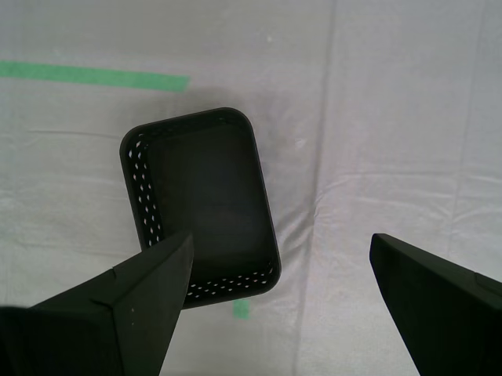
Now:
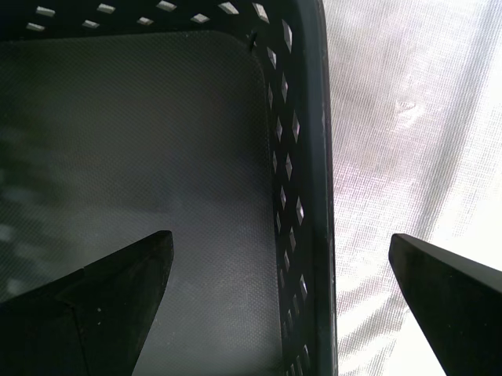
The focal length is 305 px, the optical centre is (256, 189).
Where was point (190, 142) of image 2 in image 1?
[224, 162]
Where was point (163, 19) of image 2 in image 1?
[212, 125]
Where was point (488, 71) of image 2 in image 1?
[327, 122]
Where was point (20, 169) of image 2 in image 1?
[169, 178]
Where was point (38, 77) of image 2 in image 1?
[173, 148]
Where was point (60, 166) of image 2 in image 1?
[181, 176]
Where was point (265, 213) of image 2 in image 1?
[254, 184]
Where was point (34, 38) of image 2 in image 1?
[172, 136]
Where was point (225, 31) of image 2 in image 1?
[232, 124]
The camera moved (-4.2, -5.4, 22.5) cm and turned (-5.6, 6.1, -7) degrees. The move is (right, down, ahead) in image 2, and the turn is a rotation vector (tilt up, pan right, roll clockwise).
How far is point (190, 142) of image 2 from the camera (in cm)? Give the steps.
Match in image 1: (224, 162)
Lens distortion: small
Corrected for the turn = (224, 162) rotated by (5.6, -6.1, 7) degrees = (196, 125)
Parallax in y = 125 - 142 = -17 px
Pixels from centre = 125 - 189 = -64 px
Depth = (focal length × move down - pixels from centre × move ahead) / parallax = (305 × (-5.4) - (-64) × 22.5) / (-17) = (-1647 - (-1440)) / (-17) = -207 / (-17) = 12.2 cm
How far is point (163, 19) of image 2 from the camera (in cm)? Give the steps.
Match in image 1: (212, 125)
Lens distortion: small
Corrected for the turn = (212, 125) rotated by (5.6, -6.1, 7) degrees = (187, 84)
Parallax in y = 84 - 19 = 65 px
Pixels from centre = 84 - 189 = -105 px
Depth = (focal length × move down - pixels from centre × move ahead) / parallax = (305 × (-5.4) - (-105) × 22.5) / 65 = (-1647 - (-2362.5)) / 65 = 715.5 / 65 = 11.0 cm
